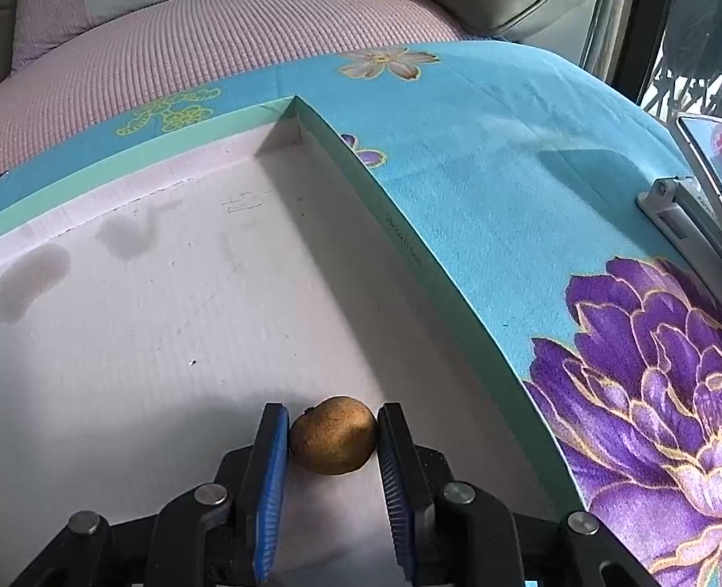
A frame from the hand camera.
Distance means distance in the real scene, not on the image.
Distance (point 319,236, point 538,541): 14 cm
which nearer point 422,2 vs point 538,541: point 538,541
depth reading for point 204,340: 15 cm
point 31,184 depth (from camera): 22 cm
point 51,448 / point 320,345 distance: 11 cm
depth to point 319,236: 18 cm
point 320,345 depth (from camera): 15 cm
